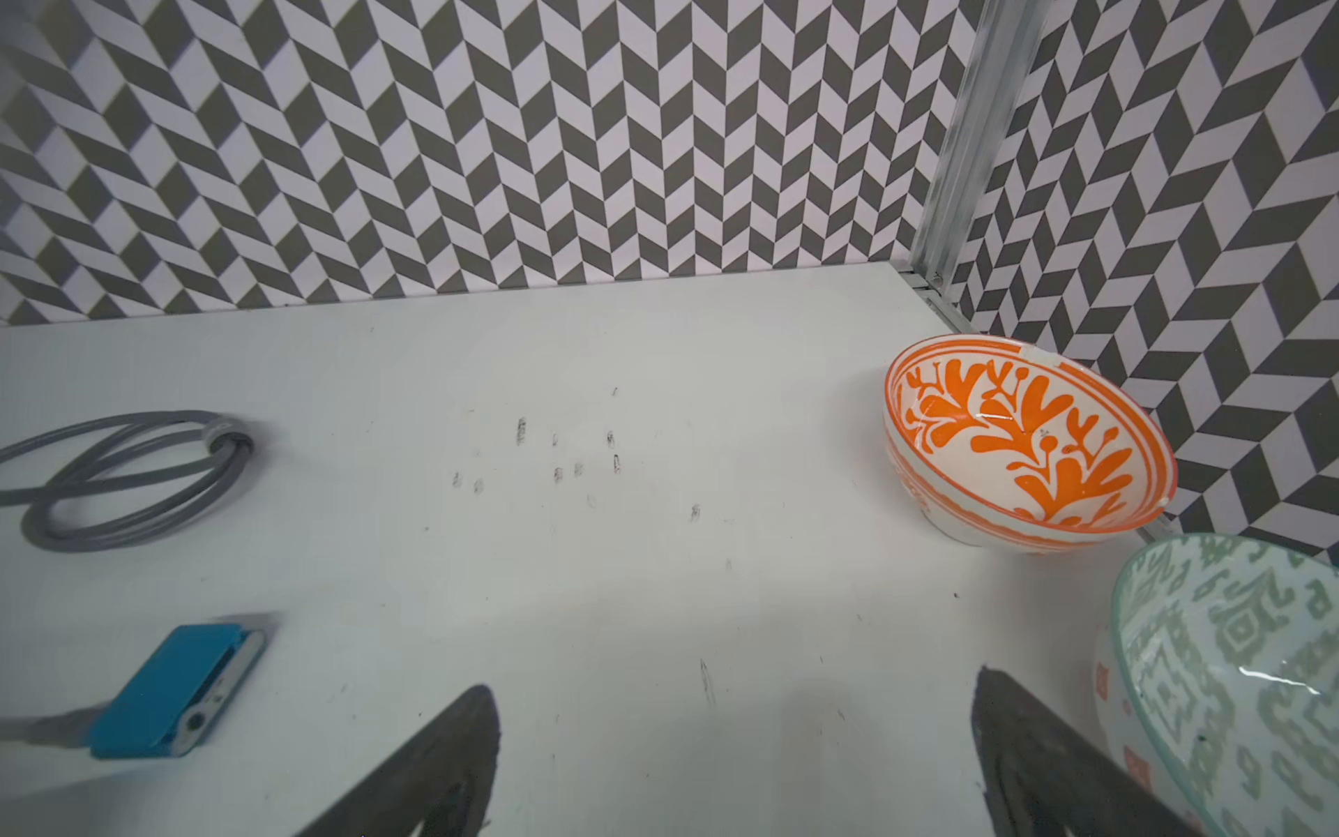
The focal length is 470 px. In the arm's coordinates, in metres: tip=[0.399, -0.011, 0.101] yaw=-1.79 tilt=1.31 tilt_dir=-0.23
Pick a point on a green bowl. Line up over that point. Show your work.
Green bowl: pixel (1246, 674)
Spot straight below the gripper: (705, 820)
Offset right in the picture ~ 0.197 m
Offset up in the picture ~ 0.038 m
Picture right, in the arm's axes = (cos(yaw), sin(yaw)) = (cos(-1.79), sin(-1.79)) = (-0.217, -0.976)
Picture up, in the arm's axes = (-sin(yaw), cos(yaw)) = (0.976, -0.217)
Move = offset right * picture right + offset up * picture up = 0.197 * (-0.217, -0.976) + 0.038 * (0.976, -0.217) = (-0.006, -0.201) m
Target = tip + move = (0.399, -0.011) + (-0.006, -0.201) = (0.393, -0.212) m
Length of the move = sqrt((-0.006)**2 + (-0.201)**2) = 0.201 m
Lined up before moving (within 0.02 m)? 0.201 >= 0.02, so no
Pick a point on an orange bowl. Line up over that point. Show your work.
Orange bowl: pixel (1028, 441)
Spot straight below the gripper: (705, 820)
Offset right in the picture ~ 0.180 m
Offset up in the picture ~ 0.161 m
Picture right, in the arm's axes = (cos(yaw), sin(yaw)) = (cos(-1.79), sin(-1.79)) = (-0.217, -0.976)
Picture up, in the arm's axes = (-sin(yaw), cos(yaw)) = (0.976, -0.217)
Move = offset right * picture right + offset up * picture up = 0.180 * (-0.217, -0.976) + 0.161 * (0.976, -0.217) = (0.118, -0.211) m
Target = tip + move = (0.399, -0.011) + (0.118, -0.211) = (0.517, -0.222) m
Length of the move = sqrt(0.118**2 + (-0.211)**2) = 0.242 m
Lined up before moving (within 0.02 m)? 0.242 >= 0.02, so no
